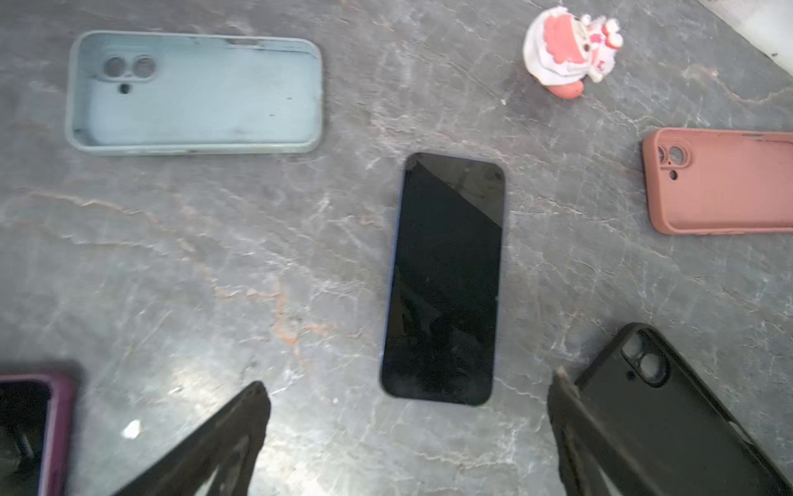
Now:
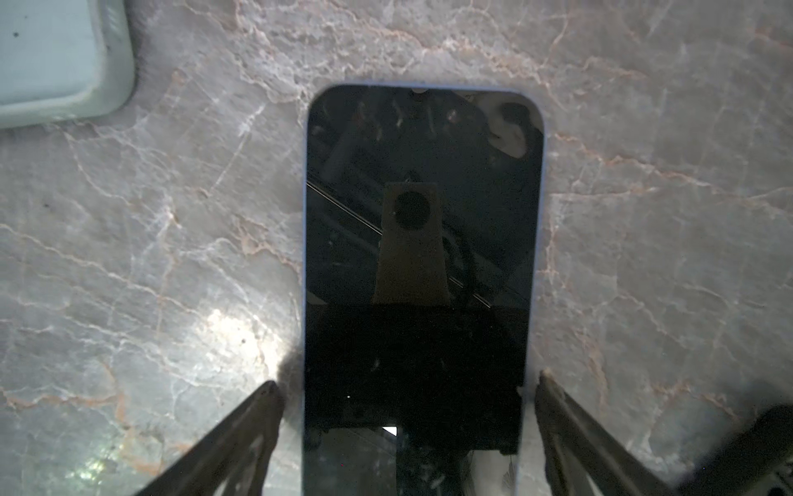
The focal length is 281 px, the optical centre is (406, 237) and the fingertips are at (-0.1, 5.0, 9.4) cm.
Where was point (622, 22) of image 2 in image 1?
[538, 141]
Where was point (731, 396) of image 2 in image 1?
[603, 320]
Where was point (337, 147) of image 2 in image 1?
[410, 179]
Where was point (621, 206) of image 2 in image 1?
[542, 219]
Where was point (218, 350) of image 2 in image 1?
[340, 273]
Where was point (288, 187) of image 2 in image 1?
[387, 194]
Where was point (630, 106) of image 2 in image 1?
[543, 176]
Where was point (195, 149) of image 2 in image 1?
[344, 172]
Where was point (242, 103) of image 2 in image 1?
[369, 155]
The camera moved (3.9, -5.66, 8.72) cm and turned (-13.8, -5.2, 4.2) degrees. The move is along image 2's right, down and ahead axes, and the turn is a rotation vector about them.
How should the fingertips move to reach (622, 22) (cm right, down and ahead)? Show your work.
In image 1: (538, 141)
Lens distortion: small
Without the rotation = (538, 141) rotated by (13.8, 5.2, -4.2) degrees = (579, 36)
Parallax in x = 579 - 622 = -43 px
Pixels from centre = 579 - 406 = 173 px
Depth = (focal length * move right - pixels from centre * move ahead) / parallax = (281 * 3.9 - 173 * 8.72) / (-43) = (1095.9 - 1508.56) / (-43) = -412.66 / (-43) = 9.6 cm
Right of the camera ~ 7.4 cm
Down from the camera ~ -7.0 cm
Offset = (right, down, depth) - fingertips = (7.4, -7.0, 9.6) - (-0.1, 5.0, 9.4) = (7.5, -12.0, 0.2) cm
Is that point where the fingertips would close? no
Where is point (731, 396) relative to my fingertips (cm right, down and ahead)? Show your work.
In image 1: (603, 320)
Lens distortion: small
Without the rotation = (603, 320) rotated by (13.8, 5.2, -4.2) degrees = (639, 237)
Parallax in y = 237 - 396 = -159 px
Pixels from centre = 237 - 237 = 0 px
Depth = (focal length * move down - pixels from centre * move ahead) / parallax = (281 * (-5.66) - 0 * 8.72) / (-159) = (-1590.46 - 0) / (-159) = -1590.46 / (-159) = 10.0 cm
Right of the camera ~ 11.6 cm
Down from the camera ~ 5.3 cm
Offset = (right, down, depth) - fingertips = (11.6, 5.3, 10.0) - (-0.1, 5.0, 9.4) = (11.7, 0.3, 0.6) cm
Is that point where the fingertips would close? no
